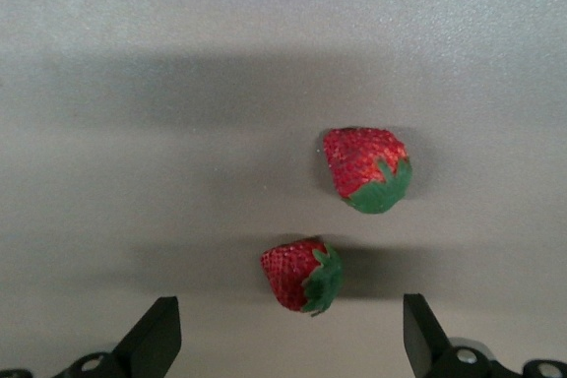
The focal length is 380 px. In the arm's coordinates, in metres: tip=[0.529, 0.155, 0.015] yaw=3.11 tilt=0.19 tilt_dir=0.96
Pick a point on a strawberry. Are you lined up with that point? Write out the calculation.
Strawberry: pixel (302, 269)
Where the gripper would land: (292, 303)
Gap right in the image ~ 0.005 m
Gap up in the image ~ 0.018 m
Image right, in the arm's axes = (cos(yaw), sin(yaw)) = (cos(3.11), sin(3.11)) = (-1.000, 0.032)
Image up, in the arm's axes = (-sin(yaw), cos(yaw)) = (-0.032, -1.000)
Move = gap right * image right + gap up * image up = 0.005 * (-1.000, 0.032) + 0.018 * (-0.032, -1.000) = (-0.006, -0.018) m
Target = tip + move = (0.529, 0.155) + (-0.006, -0.018) = (0.523, 0.137) m
Distance to move = sqrt((-0.006)**2 + (-0.018)**2) = 0.019 m
Lined up (within 0.02 m)? 0.019 < 0.02, so yes
